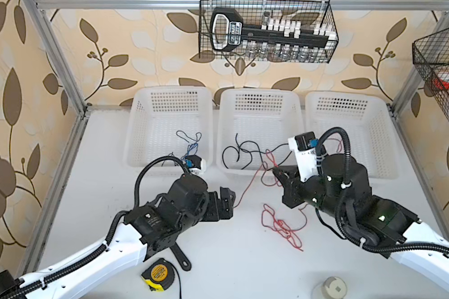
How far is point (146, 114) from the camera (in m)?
1.167
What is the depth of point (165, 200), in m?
0.612
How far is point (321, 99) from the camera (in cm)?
113.1
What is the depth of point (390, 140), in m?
1.008
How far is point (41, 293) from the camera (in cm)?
43.4
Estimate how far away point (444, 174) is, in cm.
100.5
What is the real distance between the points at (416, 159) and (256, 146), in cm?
55.5
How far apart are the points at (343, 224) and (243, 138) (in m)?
0.598
